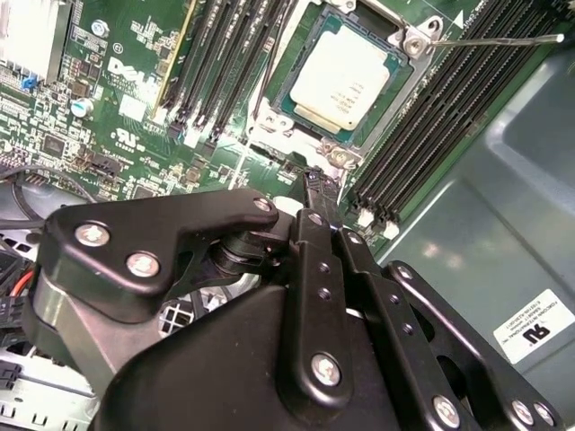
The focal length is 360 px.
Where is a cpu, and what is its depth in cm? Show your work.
Position in the image: (340, 83)
Opposite edges: (315, 123), (365, 39)
Apparent size = √((365 - 315)² + (123 - 39)²) = 98 px
True size ≈ 4.9 cm
Depth = focal length × true size / apparent size = 360 × 4.9 / 98 = 18.0 cm
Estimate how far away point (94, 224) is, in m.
0.072
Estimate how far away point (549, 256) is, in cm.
14.5
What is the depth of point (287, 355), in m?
0.065
